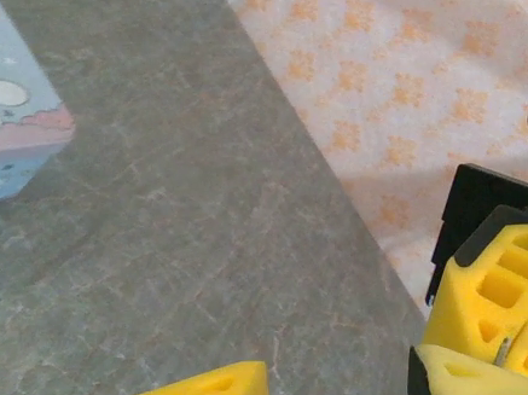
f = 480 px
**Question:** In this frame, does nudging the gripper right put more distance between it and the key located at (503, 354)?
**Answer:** No.

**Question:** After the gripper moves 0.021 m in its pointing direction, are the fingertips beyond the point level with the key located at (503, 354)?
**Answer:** Yes.

